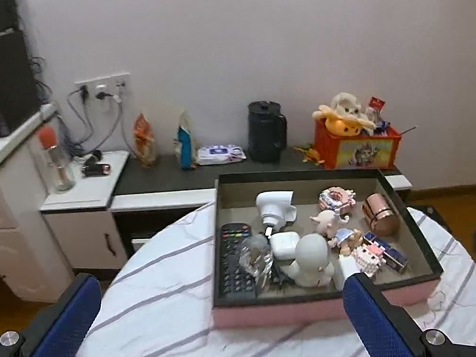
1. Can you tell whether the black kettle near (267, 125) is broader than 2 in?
yes
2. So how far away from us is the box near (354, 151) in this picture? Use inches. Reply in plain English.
About 41.4 in from the camera.
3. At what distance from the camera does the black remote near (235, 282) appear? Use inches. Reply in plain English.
Roughly 13.2 in.
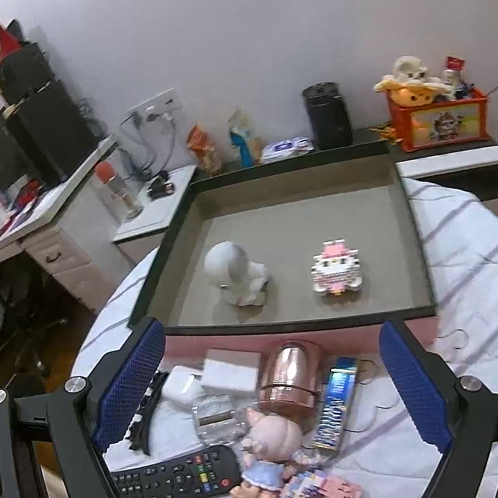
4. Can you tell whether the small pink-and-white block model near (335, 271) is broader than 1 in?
yes
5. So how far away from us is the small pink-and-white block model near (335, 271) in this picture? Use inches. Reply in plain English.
About 10.6 in from the camera.
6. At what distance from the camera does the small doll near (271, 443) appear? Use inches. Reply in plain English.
Roughly 7.2 in.
